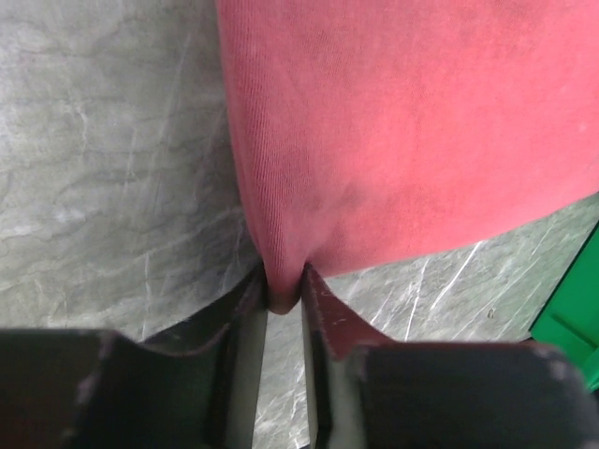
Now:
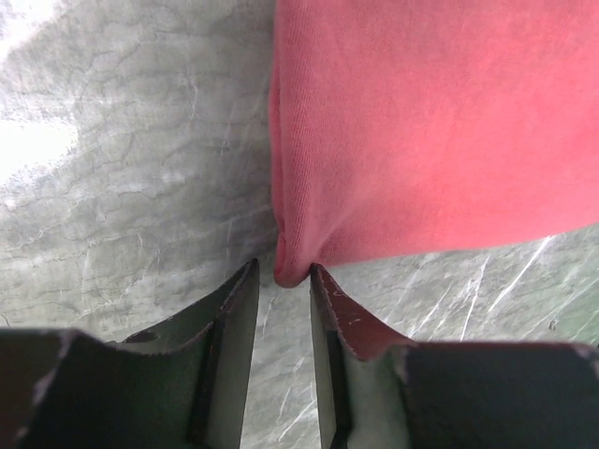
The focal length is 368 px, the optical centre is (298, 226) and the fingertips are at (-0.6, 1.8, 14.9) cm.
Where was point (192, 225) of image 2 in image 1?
[101, 264]
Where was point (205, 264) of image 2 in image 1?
[122, 301]
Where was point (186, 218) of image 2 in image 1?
[93, 257]
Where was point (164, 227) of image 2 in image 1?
[67, 269]
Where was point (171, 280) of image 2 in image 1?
[84, 322]
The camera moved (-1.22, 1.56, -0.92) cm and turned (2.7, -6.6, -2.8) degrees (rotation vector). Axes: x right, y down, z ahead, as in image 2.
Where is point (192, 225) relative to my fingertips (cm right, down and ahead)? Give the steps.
Same point in image 1: (101, 264)
Lens distortion: small
Corrected for the turn = (101, 264) rotated by (-2.7, 6.6, 2.8) degrees = (150, 271)
Parallax in y = 271 − 225 = 46 px
Pixels from centre = 271 − 226 = 45 px
Depth = (focal length × move down − pixels from centre × move ahead) ÷ parallax = (368 × 1.56 − 45 × (-0.92)) ÷ 46 = (574.08 − (-41.4)) ÷ 46 = 615.48 ÷ 46 = 13.4 cm
Right of the camera = (x − centre x) × depth ÷ focal length = (192 − 298) × 13.4 ÷ 368 = -3.9 cm
Down from the camera = (y − centre y) × depth ÷ focal length = (225 − 226) × 13.4 ÷ 368 = 0.0 cm
Offset = (right, down, depth) − fingertips = (-3.9, 0.0, 13.4) − (-0.6, 1.8, 14.9) = (-3.3, -1.8, -1.5) cm
Between the fingers? no
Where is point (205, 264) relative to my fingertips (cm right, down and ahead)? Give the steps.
Same point in image 1: (122, 301)
Lens distortion: small
Corrected for the turn = (122, 301) rotated by (-2.7, 6.6, 2.8) degrees = (166, 308)
Parallax in y = 308 − 264 = 44 px
Pixels from centre = 308 − 226 = 82 px
Depth = (focal length × move down − pixels from centre × move ahead) ÷ parallax = (368 × 1.56 − 82 × (-0.92)) ÷ 44 = (574.08 − (-75.44)) ÷ 44 = 649.52 ÷ 44 = 14.8 cm
Right of the camera = (x − centre x) × depth ÷ focal length = (205 − 298) × 14.8 ÷ 368 = -3.7 cm
Down from the camera = (y − centre y) × depth ÷ focal length = (264 − 226) × 14.8 ÷ 368 = 1.5 cm
Offset = (right, down, depth) − fingertips = (-3.7, 1.5, 14.8) − (-0.6, 1.8, 14.9) = (-3.1, -0.3, -0.1) cm
Between the fingers? maybe
